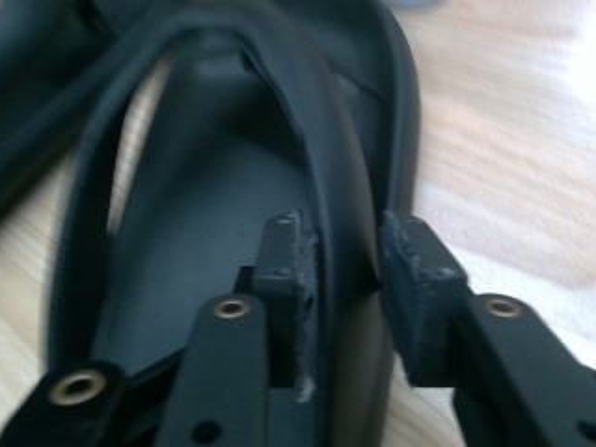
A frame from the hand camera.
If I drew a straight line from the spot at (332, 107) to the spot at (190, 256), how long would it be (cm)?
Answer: 9.0 cm
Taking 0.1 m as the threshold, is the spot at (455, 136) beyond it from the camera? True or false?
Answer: True
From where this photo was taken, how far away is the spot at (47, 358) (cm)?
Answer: 15.6 cm
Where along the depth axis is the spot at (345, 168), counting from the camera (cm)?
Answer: 10.0 cm
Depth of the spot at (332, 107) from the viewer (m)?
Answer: 0.102 m
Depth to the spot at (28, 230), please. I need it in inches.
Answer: 7.6 in
